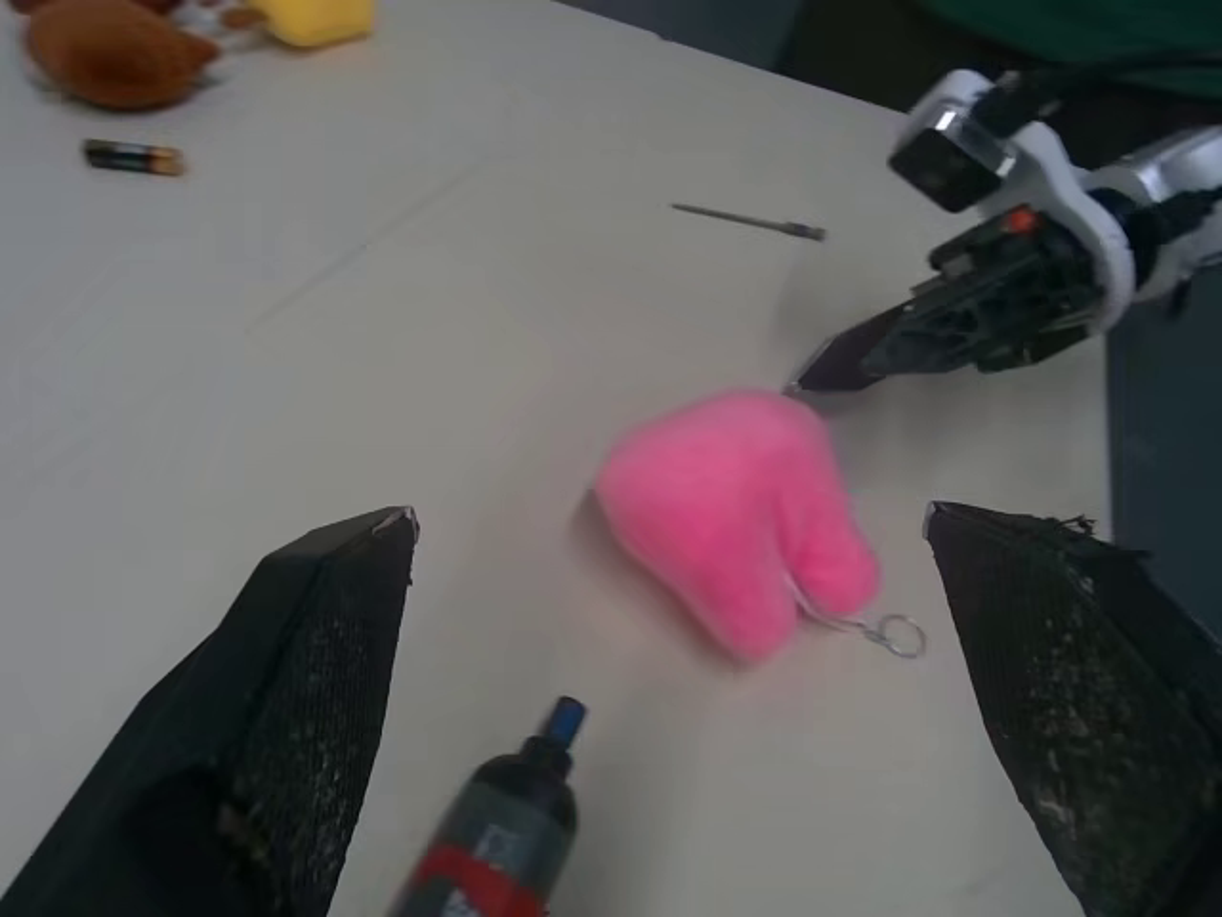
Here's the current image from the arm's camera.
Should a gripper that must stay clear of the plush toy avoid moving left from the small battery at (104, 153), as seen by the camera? no
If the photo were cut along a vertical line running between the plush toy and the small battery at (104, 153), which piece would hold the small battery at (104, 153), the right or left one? left
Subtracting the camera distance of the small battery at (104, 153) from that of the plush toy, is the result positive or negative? negative
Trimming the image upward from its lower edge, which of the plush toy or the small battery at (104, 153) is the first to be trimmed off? the plush toy
